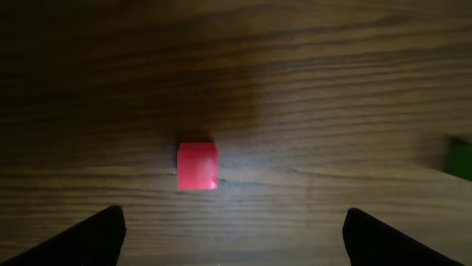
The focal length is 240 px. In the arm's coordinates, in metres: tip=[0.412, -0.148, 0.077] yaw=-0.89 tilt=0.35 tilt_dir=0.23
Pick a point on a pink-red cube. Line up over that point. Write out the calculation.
Pink-red cube: pixel (198, 166)
Where the gripper would land: (218, 174)
Offset right in the picture ≈ -0.014 m
Offset up in the picture ≈ 0.005 m
Picture right, in the arm's axes = (cos(yaw), sin(yaw)) = (cos(-0.89), sin(-0.89)) = (0.629, -0.777)
Picture up, in the arm's axes = (-sin(yaw), cos(yaw)) = (0.777, 0.629)
Move = offset right × picture right + offset up × picture up = -0.014 × (0.629, -0.777) + 0.005 × (0.777, 0.629) = (-0.005, 0.014) m
Goal = tip + move = (0.412, -0.148) + (-0.005, 0.014) = (0.407, -0.134) m
Length of the move = √((-0.005)² + 0.014²) = 0.015 m
Lined up already (within 0.02 m)? 0.015 < 0.02, so yes
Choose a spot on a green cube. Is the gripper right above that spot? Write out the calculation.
Green cube: pixel (461, 157)
Where the gripper would land: (218, 174)
Offset right in the picture ≈ 0.204 m
Offset up in the picture ≈ 0.007 m
Picture right, in the arm's axes = (cos(yaw), sin(yaw)) = (cos(-0.89), sin(-0.89)) = (0.629, -0.777)
Picture up, in the arm's axes = (-sin(yaw), cos(yaw)) = (0.777, 0.629)
Move = offset right × picture right + offset up × picture up = 0.204 × (0.629, -0.777) + 0.007 × (0.777, 0.629) = (0.134, -0.154) m
Goal = tip + move = (0.412, -0.148) + (0.134, -0.154) = (0.546, -0.302) m
Length of the move = √(0.134² + (-0.154)²) = 0.204 m
Lined up (within 0.02 m)? 0.204 ≥ 0.02, so no
